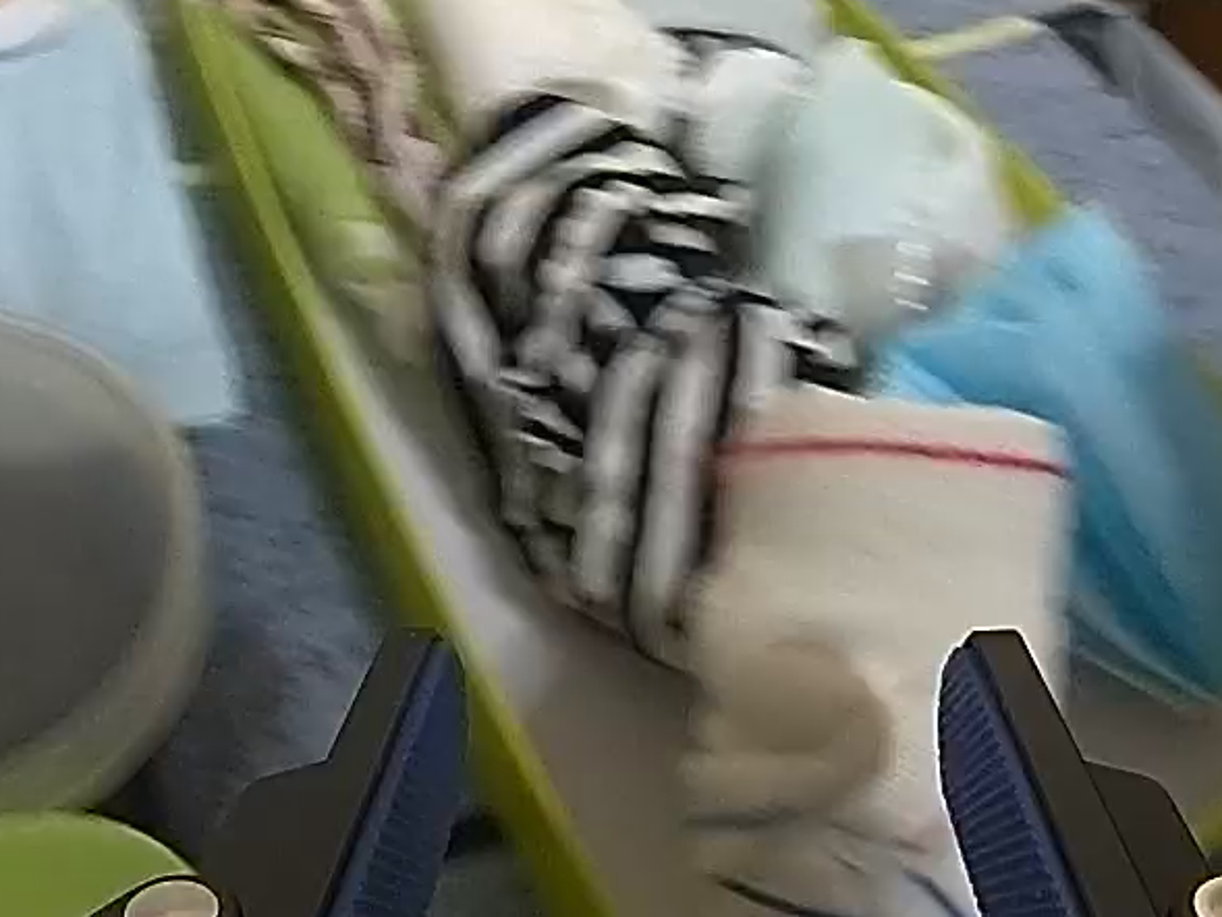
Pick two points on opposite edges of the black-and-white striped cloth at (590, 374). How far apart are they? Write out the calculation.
Real span ≈ 6.6 cm
Opposite edges: (498, 515), (715, 183)
Span in the image = √((715 - 498)² + (515 - 183)²) = 397 px
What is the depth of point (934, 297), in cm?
21.5
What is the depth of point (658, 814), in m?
0.180
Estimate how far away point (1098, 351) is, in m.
0.190
